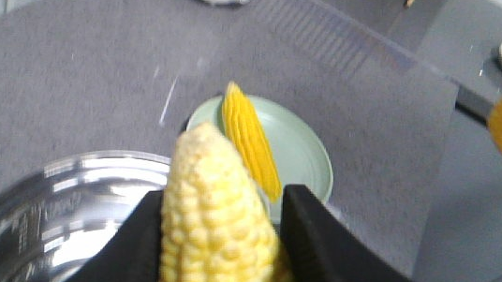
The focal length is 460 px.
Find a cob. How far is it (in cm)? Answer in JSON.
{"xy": [226, 281], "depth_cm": 8.0}
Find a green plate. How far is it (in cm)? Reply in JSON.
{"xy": [301, 155], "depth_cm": 61.4}
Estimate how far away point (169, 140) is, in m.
0.573
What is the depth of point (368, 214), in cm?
59.4
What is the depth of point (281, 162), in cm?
59.9
